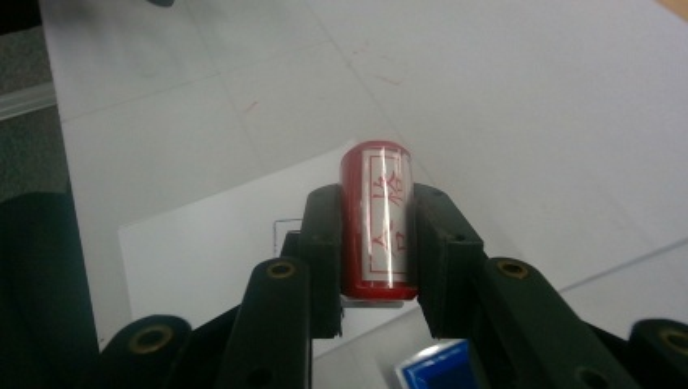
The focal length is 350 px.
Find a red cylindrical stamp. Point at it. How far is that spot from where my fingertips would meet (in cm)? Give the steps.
Where the fingertips would meet: pixel (371, 214), depth ≈ 11.2 cm
Red cylindrical stamp: pixel (378, 271), depth ≈ 8.5 cm
Ahead = object depth - fingertip depth = 8.5 - 11.2 = -2.7 cm
Right of the fingertips ≈ 0.0 cm
Down from the fingertips ≈ 1.2 cm
Distance = √(ahead² + right² + down²) = √((-2.7)² + 0.0² + 1.2²) = 3.0 cm
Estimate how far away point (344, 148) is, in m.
0.228
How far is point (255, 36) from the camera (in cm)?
27.6
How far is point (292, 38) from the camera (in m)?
0.277
